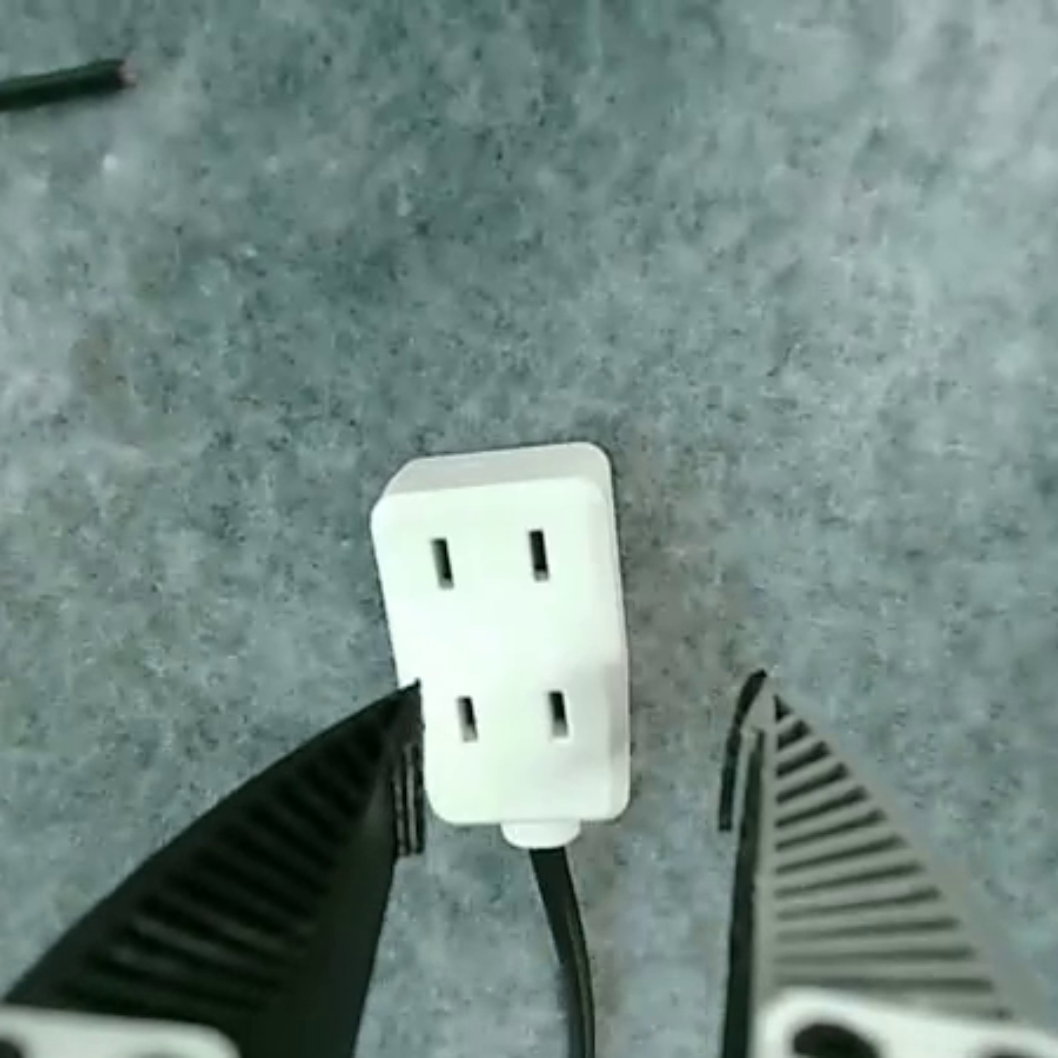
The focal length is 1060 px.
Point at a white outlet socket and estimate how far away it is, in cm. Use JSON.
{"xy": [506, 635], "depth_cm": 13.1}
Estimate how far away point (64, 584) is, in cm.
15.8
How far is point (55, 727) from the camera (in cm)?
16.7
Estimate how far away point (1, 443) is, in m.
0.152
